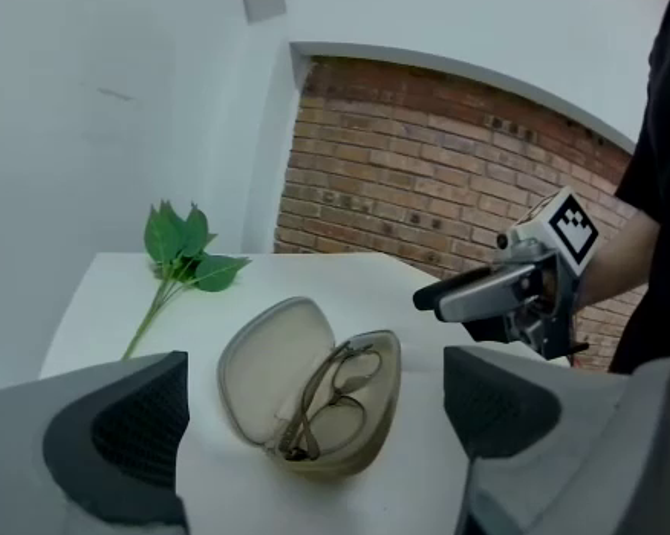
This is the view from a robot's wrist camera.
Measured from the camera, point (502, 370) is 3.0 inches away.
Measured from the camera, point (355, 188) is 31.2 inches away.
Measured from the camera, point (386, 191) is 30.6 inches away.
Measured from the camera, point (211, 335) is 9.7 inches away.
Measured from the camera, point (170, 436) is 3.0 inches away.
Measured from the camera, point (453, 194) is 29.1 inches away.
